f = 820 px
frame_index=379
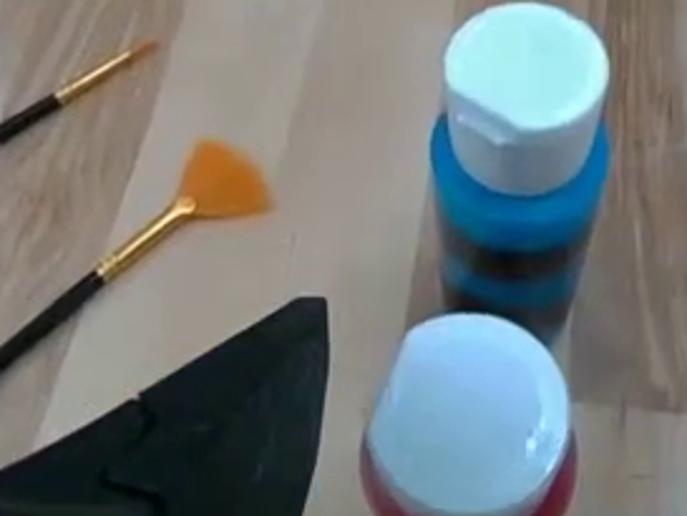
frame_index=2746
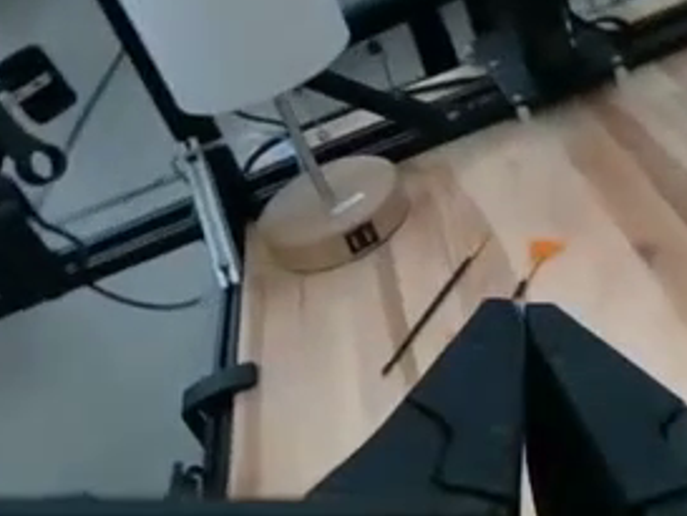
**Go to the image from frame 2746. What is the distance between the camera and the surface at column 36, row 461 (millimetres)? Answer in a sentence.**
The surface at column 36, row 461 is at a depth of 2195 mm.

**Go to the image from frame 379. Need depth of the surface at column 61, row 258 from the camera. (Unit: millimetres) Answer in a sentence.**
The distance from the camera to the surface at column 61, row 258 is 240 mm.

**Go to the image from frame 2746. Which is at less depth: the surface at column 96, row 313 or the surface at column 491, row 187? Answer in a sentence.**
Comparing how far the surface at column 96, row 313 and the surface at column 491, row 187 are from the camera, the nearer is the surface at column 491, row 187.

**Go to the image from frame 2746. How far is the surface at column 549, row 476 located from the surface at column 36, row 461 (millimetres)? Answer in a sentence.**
The distance separating the surface at column 549, row 476 and the surface at column 36, row 461 is roughly 2298 mm.

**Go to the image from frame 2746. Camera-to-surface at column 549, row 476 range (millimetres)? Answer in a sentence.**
The surface at column 549, row 476 has a depth from the camera of 87 mm.

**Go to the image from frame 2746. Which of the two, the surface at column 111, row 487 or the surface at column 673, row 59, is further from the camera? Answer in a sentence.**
When the surface at column 111, row 487 and the surface at column 673, row 59 are compared by camera distance, the farther is the surface at column 111, row 487.

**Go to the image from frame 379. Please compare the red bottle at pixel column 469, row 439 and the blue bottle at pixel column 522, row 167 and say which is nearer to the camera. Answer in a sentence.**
Looking at the red bottle at pixel column 469, row 439 and the blue bottle at pixel column 522, row 167, the camera sits closer to the red bottle.

